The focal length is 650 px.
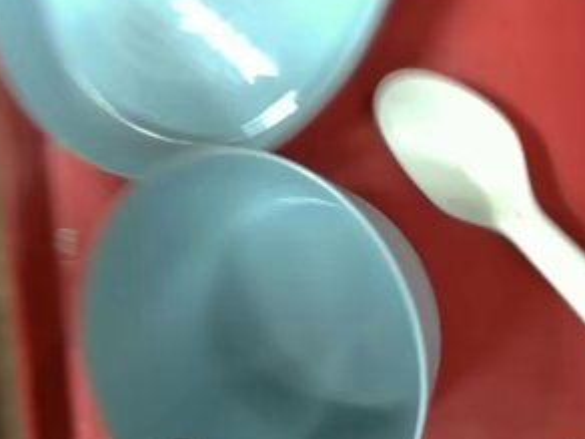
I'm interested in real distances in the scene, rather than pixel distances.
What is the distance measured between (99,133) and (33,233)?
0.061 m

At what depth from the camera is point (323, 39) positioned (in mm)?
213

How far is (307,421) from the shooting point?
22.1 cm

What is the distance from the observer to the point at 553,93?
177 millimetres

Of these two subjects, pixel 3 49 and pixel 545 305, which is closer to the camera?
pixel 545 305

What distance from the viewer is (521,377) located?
188 mm

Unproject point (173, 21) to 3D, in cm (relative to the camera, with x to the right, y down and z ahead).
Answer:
(-4.2, -7.2, 24.5)

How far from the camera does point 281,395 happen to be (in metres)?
0.227

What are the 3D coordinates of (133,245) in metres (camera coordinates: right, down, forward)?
(-0.049, 0.008, 0.211)

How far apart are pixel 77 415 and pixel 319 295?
13.9 cm

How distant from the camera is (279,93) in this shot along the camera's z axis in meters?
0.224

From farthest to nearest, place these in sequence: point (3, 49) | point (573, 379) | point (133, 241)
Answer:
point (3, 49) → point (133, 241) → point (573, 379)

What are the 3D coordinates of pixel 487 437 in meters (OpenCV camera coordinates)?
(0.061, 0.069, 0.196)

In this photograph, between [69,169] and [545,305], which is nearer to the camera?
[545,305]

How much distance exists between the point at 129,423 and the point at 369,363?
79 millimetres

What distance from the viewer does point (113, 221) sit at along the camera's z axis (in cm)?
20.5

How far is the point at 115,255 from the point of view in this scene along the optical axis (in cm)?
21.1

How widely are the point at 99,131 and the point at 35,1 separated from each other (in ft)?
0.210

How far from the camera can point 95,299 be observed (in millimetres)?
213

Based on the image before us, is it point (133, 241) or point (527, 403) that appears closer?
point (527, 403)

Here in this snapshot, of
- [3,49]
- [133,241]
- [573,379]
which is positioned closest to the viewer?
[573,379]

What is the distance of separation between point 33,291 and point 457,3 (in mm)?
207
